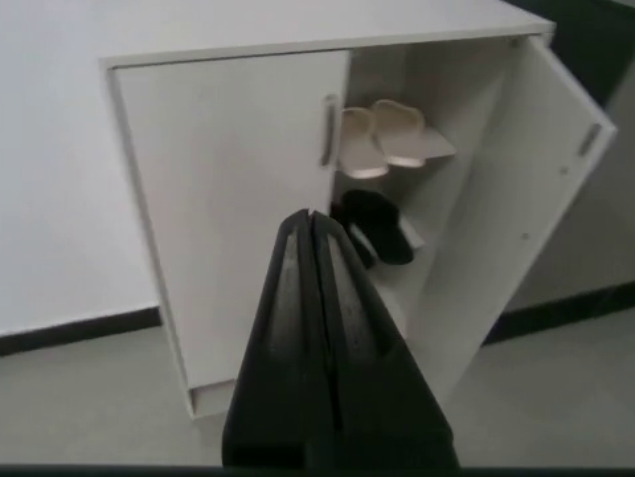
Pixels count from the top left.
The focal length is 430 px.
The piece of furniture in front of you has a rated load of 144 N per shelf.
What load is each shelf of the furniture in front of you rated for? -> Each shelf is rated for 144 N.
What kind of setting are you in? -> Indoors, on a light grey floor
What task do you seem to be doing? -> Storing or fetching shoes, or closing the cabinet
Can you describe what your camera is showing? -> A white two-door cabinet stands against a wall with its right door open, showing a pair of beige slippers above some dark footwear, with a black gripper in the foreground.
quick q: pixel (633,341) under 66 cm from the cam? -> No.
